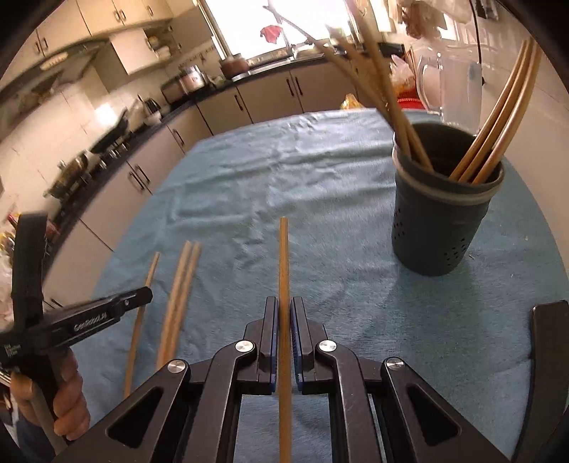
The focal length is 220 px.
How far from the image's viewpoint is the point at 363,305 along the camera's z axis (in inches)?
6.28

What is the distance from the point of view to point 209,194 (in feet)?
1.087

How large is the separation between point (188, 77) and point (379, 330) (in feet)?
5.721

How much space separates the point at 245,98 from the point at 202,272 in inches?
55.61

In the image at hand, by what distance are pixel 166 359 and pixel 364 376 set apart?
0.632 ft

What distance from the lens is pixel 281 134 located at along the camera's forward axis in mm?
394

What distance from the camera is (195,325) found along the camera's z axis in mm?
193

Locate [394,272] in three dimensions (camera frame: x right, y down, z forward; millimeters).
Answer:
(96, 22, 166)

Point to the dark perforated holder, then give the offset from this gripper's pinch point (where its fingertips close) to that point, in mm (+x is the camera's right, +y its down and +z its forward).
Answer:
(441, 221), offset (97, -52, -24)

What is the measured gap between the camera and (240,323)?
0.182 m

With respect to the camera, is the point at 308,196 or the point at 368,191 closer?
the point at 368,191

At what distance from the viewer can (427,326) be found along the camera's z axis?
0.130m

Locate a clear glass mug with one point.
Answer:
(452, 86)

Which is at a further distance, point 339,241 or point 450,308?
point 339,241

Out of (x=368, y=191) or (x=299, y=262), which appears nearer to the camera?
(x=299, y=262)

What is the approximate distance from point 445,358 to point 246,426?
0.156 meters

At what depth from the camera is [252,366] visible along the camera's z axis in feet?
0.236

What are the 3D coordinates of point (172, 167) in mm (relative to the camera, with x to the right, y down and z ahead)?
(-662, -483, 1161)

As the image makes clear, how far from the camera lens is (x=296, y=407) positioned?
126 millimetres
